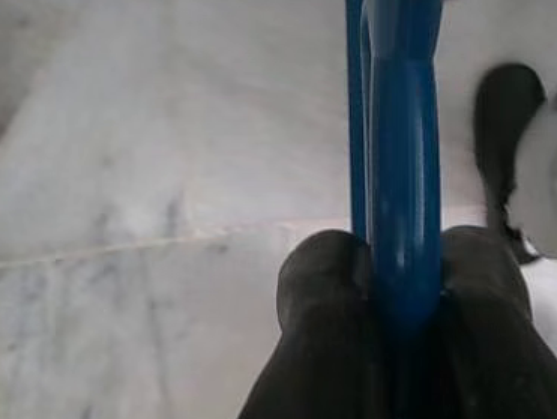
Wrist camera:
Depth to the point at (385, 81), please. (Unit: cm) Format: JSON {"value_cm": 7.3}
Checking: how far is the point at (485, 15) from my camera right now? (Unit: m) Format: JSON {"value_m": 0.562}
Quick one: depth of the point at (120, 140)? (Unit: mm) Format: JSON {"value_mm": 639}
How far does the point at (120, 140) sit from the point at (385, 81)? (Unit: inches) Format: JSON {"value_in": 23.4}
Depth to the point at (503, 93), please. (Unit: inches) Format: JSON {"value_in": 21.8}
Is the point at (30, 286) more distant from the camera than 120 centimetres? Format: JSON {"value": false}
